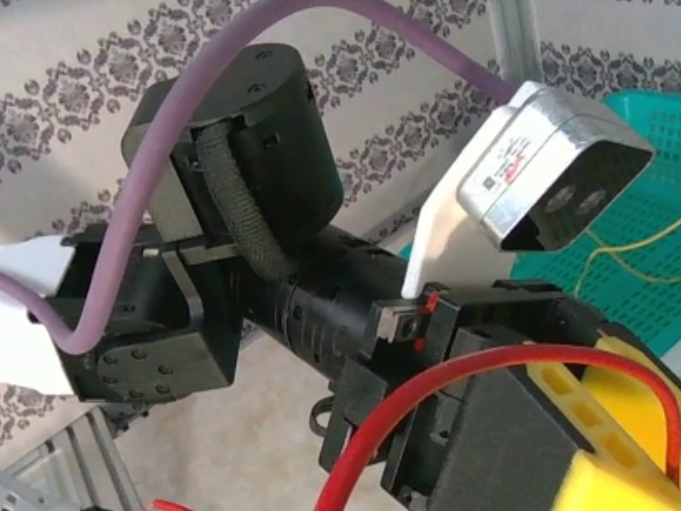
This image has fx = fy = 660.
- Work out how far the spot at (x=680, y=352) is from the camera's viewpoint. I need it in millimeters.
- 480 mm
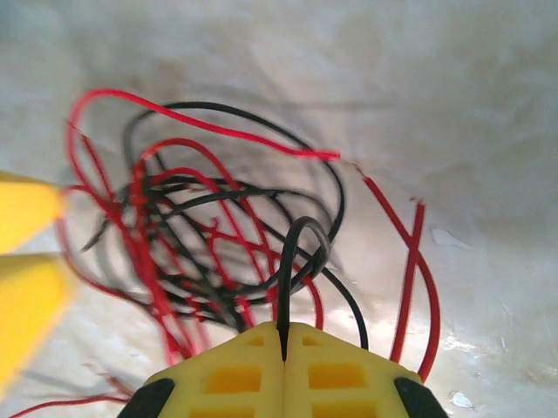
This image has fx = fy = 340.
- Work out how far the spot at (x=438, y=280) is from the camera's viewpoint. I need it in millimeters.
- 144 mm
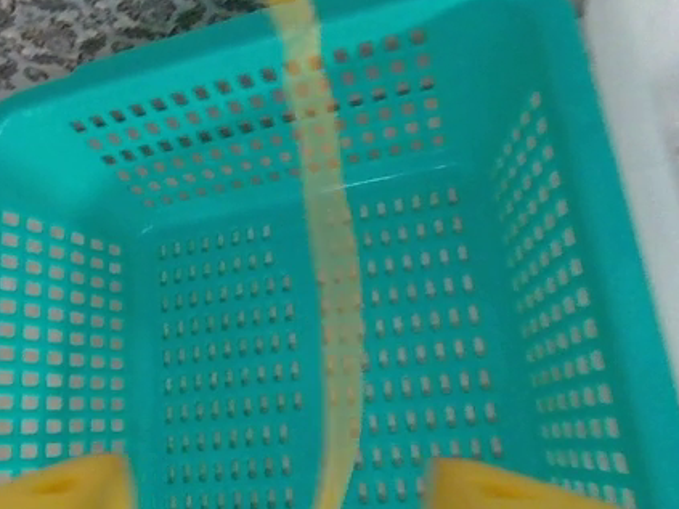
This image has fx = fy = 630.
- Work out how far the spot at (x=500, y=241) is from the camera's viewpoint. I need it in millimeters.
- 304 mm
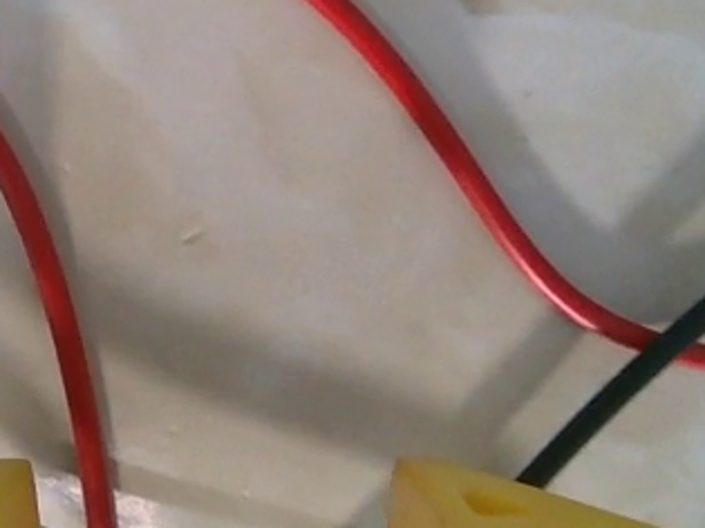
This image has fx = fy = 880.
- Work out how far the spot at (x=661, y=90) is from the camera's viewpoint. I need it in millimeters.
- 106 mm
